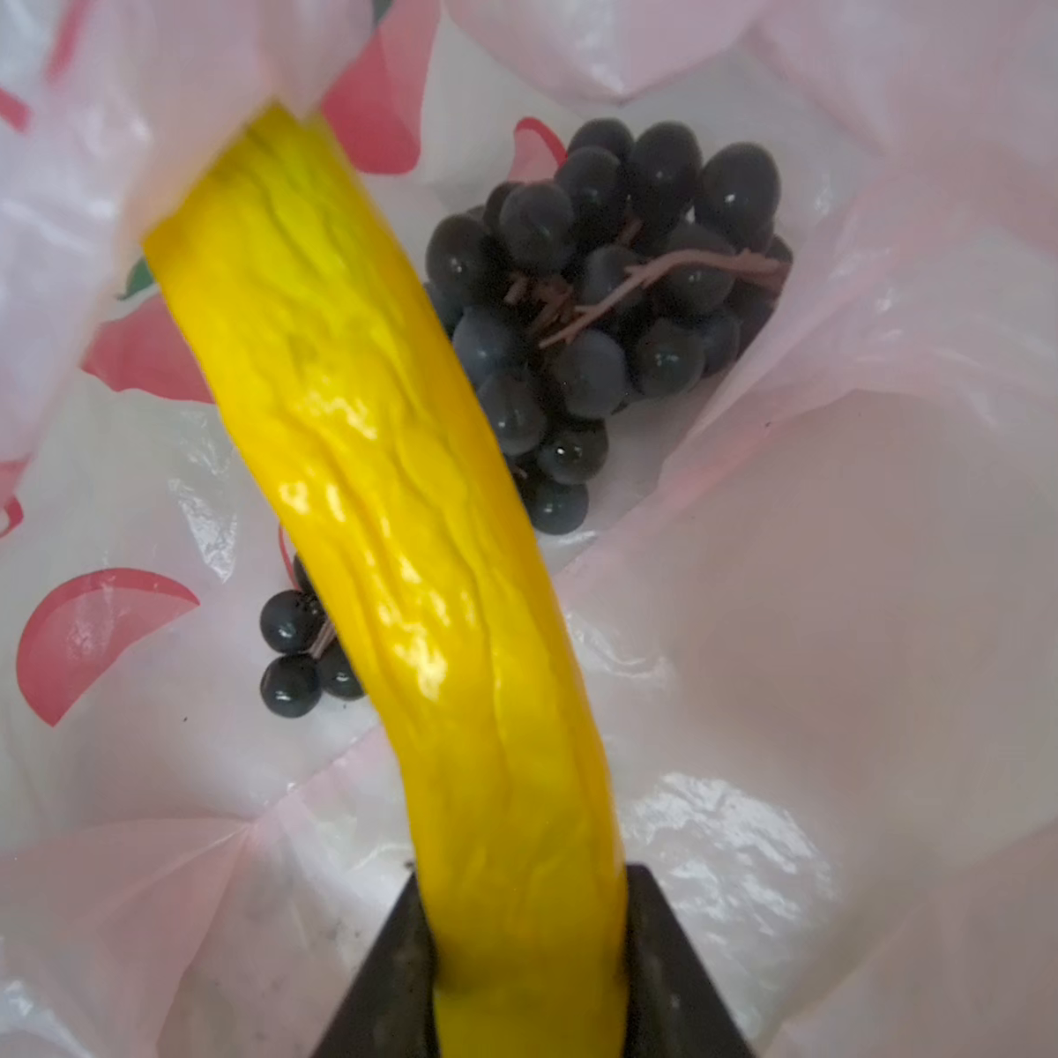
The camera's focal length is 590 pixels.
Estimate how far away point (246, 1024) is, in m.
0.18
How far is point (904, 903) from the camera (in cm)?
15.2
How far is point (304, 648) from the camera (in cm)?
18.3
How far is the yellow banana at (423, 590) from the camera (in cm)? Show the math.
True size ≈ 2.3 cm
Edges: (336, 623), (537, 548)
Apparent size = √((537 - 336)² + (623 - 548)²) = 215 px
Depth = focal length · true size / apparent size = 590 · 2.3 / 215 = 6.3 cm
